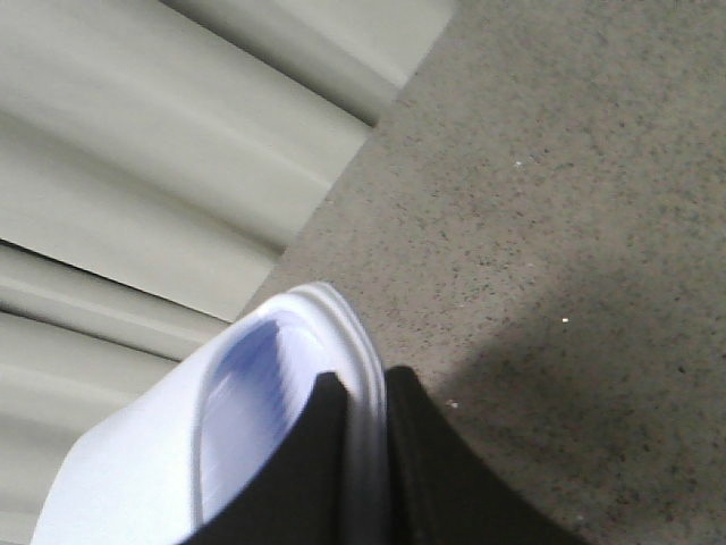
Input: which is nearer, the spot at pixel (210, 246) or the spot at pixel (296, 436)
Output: the spot at pixel (296, 436)
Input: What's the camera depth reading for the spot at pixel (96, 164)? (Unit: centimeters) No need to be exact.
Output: approximately 51 centimeters
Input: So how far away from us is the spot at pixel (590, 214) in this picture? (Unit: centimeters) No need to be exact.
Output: approximately 29 centimeters
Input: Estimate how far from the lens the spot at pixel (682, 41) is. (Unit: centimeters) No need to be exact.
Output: approximately 28 centimeters
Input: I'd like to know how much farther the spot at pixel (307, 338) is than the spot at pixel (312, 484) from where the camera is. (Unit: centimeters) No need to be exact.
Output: approximately 8 centimeters
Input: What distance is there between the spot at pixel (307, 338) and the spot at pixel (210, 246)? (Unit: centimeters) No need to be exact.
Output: approximately 43 centimeters
